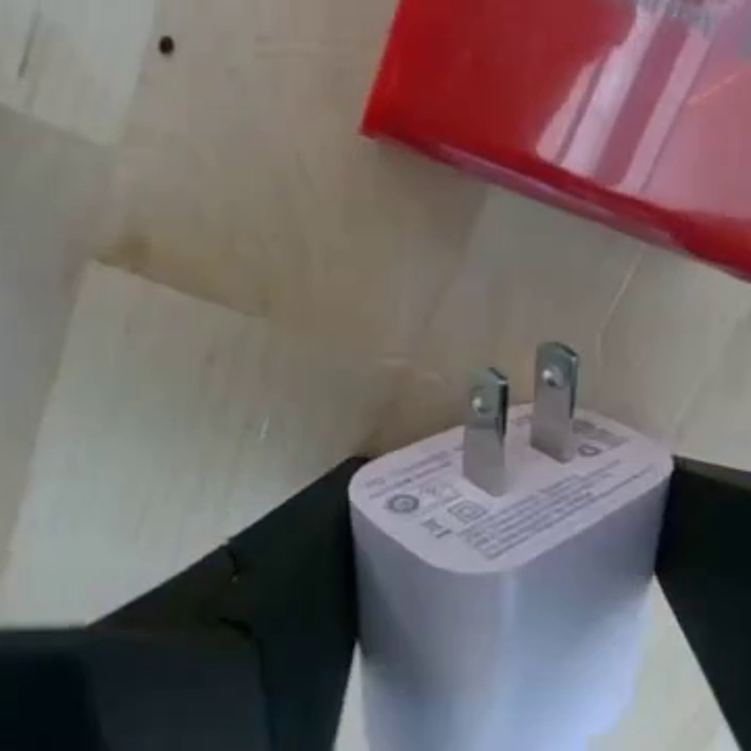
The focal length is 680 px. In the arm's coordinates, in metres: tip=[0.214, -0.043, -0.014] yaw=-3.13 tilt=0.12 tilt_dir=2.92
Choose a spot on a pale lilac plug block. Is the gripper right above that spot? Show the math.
Pale lilac plug block: pixel (503, 564)
Where the gripper would land: (515, 487)
Offset right in the picture ≈ -0.009 m
Offset up in the picture ≈ 0.010 m, ignoring height (the point only appears below the landing spot because of the viewpoint)
Picture right, in the arm's axes = (cos(yaw), sin(yaw)) = (cos(-3.13), sin(-3.13)) = (-1.000, -0.012)
Picture up, in the arm's axes = (-sin(yaw), cos(yaw)) = (0.012, -1.000)
Move = offset right × picture right + offset up × picture up = -0.009 × (-1.000, -0.012) + 0.010 × (0.012, -1.000) = (0.009, -0.010) m
Target = tip + move = (0.214, -0.043) + (0.009, -0.010) = (0.223, -0.053) m
Distance to move = √(0.009² + (-0.010)²) = 0.013 m
Lined up (within 0.02 m)? 0.013 < 0.02, so yes
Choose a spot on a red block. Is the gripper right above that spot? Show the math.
Red block: pixel (683, 126)
Where the gripper would land: (515, 487)
Offset right in the picture ≈ 0.009 m
Offset up in the picture ≈ 0.056 m
Picture right, in the arm's axes = (cos(yaw), sin(yaw)) = (cos(-3.13), sin(-3.13)) = (-1.000, -0.012)
Picture up, in the arm's axes = (-sin(yaw), cos(yaw)) = (0.012, -1.000)
Move = offset right × picture right + offset up × picture up = 0.009 × (-1.000, -0.012) + 0.056 × (0.012, -1.000) = (-0.008, -0.056) m
Target = tip + move = (0.214, -0.043) + (-0.008, -0.056) = (0.206, -0.099) m
Distance to move = √((-0.008)² + (-0.056)²) = 0.057 m
Lined up (within 0.02 m)? 0.057 ≥ 0.02, so no
